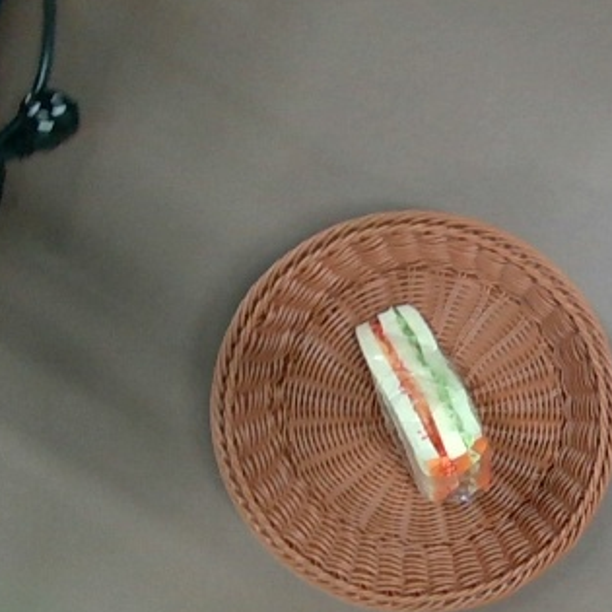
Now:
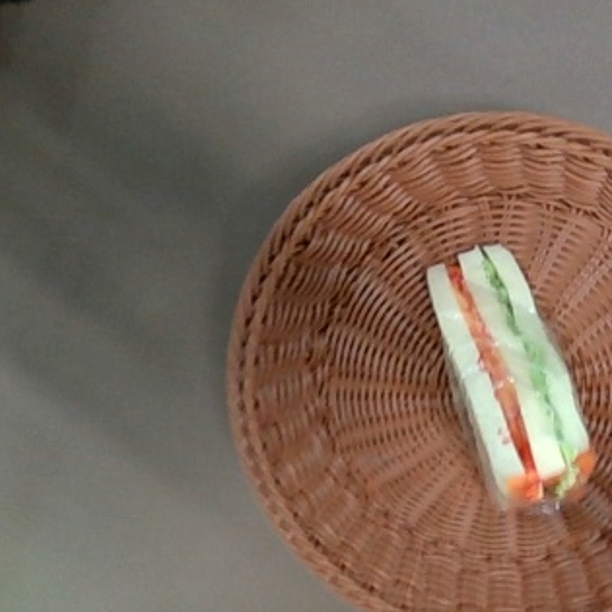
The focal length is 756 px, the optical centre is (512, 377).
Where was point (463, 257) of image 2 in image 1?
[381, 316]
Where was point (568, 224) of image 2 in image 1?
[456, 285]
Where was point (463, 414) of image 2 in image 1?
[393, 432]
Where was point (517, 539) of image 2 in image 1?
[446, 525]
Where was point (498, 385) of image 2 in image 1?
[415, 402]
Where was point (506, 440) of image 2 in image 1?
[424, 437]
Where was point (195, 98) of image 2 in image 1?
[165, 217]
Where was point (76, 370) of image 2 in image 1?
[80, 437]
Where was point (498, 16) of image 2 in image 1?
[389, 142]
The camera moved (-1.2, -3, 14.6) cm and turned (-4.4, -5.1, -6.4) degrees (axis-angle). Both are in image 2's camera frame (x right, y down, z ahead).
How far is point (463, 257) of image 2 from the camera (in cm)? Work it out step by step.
In image 1: (381, 316)
Lens distortion: small
Without the rotation = (381, 316) rotated by (4.4, 5.1, 6.4) degrees = (459, 248)
Disparity in y = 248 - 257 = -9 px, too small to triangulate
Depth ~ 40.8 cm
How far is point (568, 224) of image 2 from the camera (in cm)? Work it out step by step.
In image 1: (456, 285)
Lens distortion: small
Without the rotation = (456, 285) rotated by (4.4, 5.1, 6.4) degrees = (537, 224)
Disparity in x = 537 - 568 = -31 px
Pixels from centre = 537 - 512 = 25 px
Depth = (focal length * move right - pixels from centre * move ahead) / disparity = (756 * (-1.2) - 25 * 14.6) / (-31) = (-907.2 - 365) / (-31) = -1272.2 / (-31) = 41.0 cm
